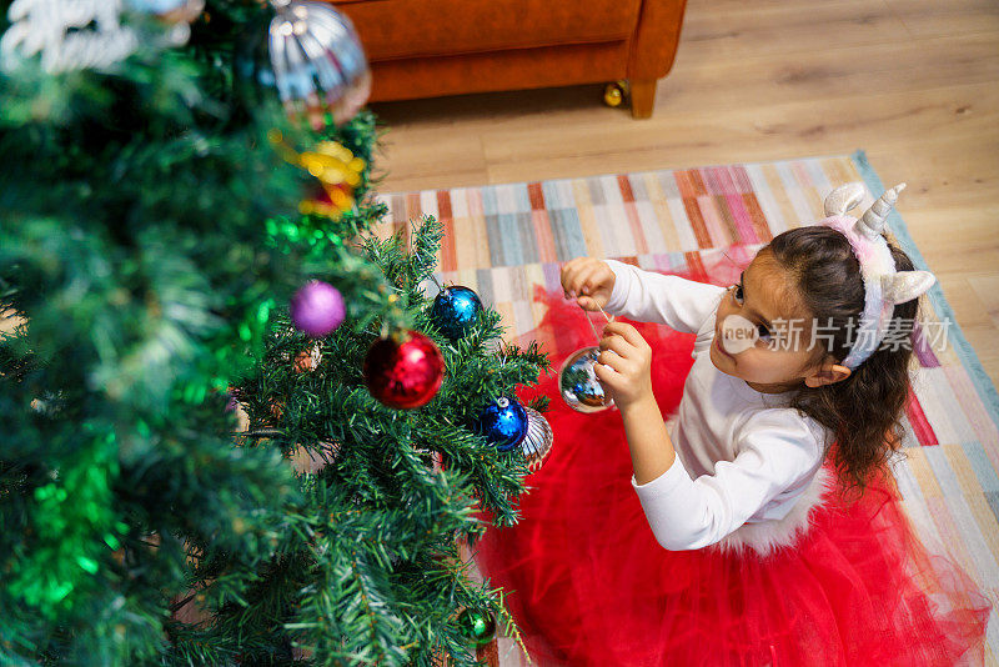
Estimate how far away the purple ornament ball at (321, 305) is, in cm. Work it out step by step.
Edge pixels: (318, 280), (318, 338)
True size ≈ 4.2 cm
Size in the image = 338 − 280 = 58 px
Focal length ≈ 680 px
Depth = focal length × true size / size in the image = 680 × 4.2 / 58 = 49.2 cm
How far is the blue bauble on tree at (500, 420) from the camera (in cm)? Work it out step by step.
Edge pixels: (503, 396), (503, 452)
True size ≈ 6.0 cm
Size in the image = 452 − 396 = 56 px
Depth = focal length × true size / size in the image = 680 × 6.0 / 56 = 72.9 cm
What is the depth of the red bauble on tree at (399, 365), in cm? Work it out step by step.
Edge pixels: (363, 370), (444, 370)
True size ≈ 6.6 cm
Size in the image = 444 − 363 = 81 px
Depth = focal length × true size / size in the image = 680 × 6.6 / 81 = 55.4 cm
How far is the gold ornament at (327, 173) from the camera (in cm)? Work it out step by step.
Edge pixels: (270, 133), (351, 210)
True size ≈ 7.2 cm
Size in the image = √((351 − 270)² + (210 − 133)²) = 112 px
Depth = focal length × true size / size in the image = 680 × 7.2 / 112 = 43.7 cm
